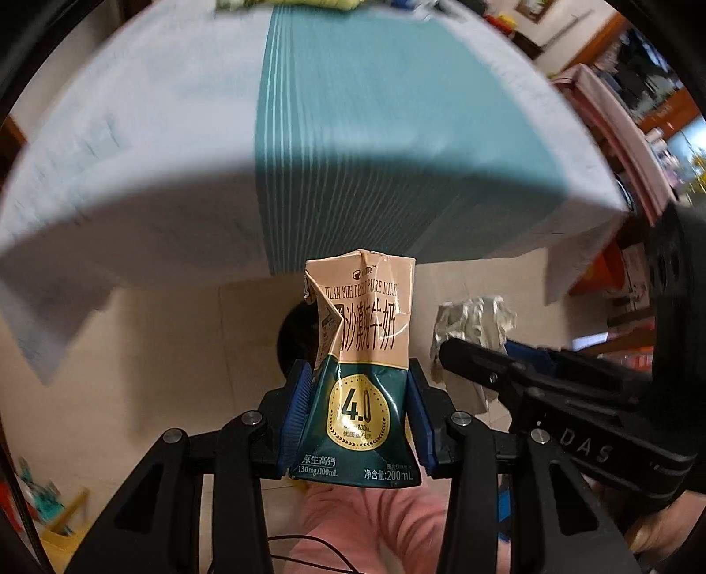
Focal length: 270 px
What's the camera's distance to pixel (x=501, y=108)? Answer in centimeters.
15.8cm.
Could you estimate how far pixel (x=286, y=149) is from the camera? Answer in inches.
4.2in.
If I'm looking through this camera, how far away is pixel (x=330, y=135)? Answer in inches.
4.4in.
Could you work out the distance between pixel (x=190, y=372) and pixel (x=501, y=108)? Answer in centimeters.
84.2cm.
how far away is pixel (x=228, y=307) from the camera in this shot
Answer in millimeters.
712mm.
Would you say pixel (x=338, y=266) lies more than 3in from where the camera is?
Yep.
